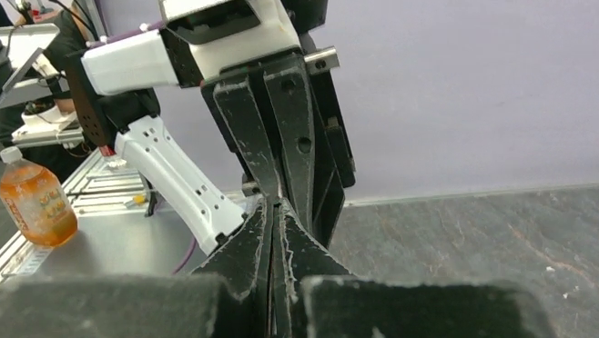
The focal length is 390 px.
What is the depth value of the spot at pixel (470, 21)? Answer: Approx. 65.4 centimeters.
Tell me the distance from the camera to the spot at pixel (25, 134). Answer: Approx. 117.7 centimeters.
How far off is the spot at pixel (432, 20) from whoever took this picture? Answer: Approx. 65.5 centimeters.
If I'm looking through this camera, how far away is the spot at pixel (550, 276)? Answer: Approx. 57.0 centimeters.
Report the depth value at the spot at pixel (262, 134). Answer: Approx. 21.3 centimeters.
